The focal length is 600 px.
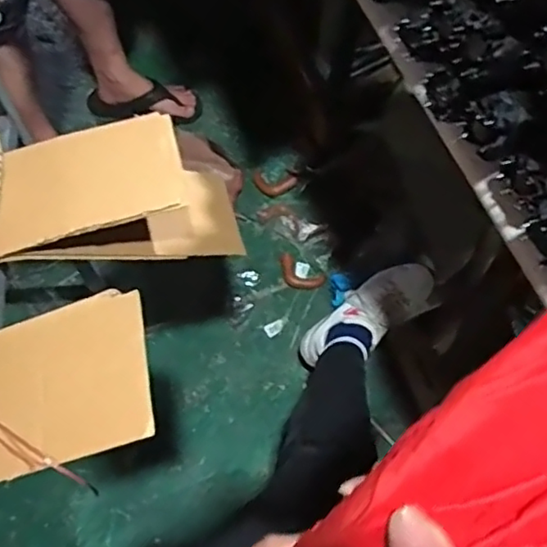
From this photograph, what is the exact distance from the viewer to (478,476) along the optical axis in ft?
0.716

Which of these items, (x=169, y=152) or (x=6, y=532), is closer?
(x=169, y=152)

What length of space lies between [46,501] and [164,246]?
1.825 feet

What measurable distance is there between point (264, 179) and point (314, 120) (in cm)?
17.3

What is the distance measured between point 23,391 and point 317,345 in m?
0.546

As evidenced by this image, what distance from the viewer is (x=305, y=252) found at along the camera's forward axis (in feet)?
4.251

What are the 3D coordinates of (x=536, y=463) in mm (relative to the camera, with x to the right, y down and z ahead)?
(91, 66, 206)

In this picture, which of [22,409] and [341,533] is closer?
[341,533]

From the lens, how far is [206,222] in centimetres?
84.3

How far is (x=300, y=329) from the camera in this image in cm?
121.3

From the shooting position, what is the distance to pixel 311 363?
1039mm

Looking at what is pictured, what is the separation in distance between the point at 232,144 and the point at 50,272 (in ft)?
1.614

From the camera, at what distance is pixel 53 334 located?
630 mm

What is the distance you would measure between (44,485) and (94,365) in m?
0.568

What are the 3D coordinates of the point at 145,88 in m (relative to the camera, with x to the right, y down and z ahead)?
(-0.288, -0.417, 1.376)

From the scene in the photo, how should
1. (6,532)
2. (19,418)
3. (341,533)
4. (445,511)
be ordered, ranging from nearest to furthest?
(445,511) < (341,533) < (19,418) < (6,532)

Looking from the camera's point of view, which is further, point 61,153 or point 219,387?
point 219,387

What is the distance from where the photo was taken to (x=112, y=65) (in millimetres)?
1344

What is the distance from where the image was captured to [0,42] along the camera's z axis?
1.029 metres

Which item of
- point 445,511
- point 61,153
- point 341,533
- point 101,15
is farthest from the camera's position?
point 101,15

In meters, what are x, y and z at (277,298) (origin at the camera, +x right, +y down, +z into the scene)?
(0.008, 0.052, 1.251)

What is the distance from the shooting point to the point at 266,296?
1.252 metres

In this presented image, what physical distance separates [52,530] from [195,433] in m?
0.285
